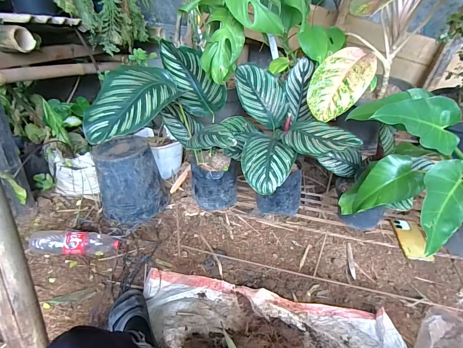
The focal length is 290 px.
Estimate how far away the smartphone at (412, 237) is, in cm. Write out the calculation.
Opposite edges: (390, 220), (434, 260)
Actual size parallel to the image plane ≈ 17.8 cm
Apparent size = √((434 − 390)² + (260 − 220)²) = 59 px
Distance from the camera = focal length × actual size ÷ apparent size = 290 × 17.8 ÷ 59 = 87.5 cm
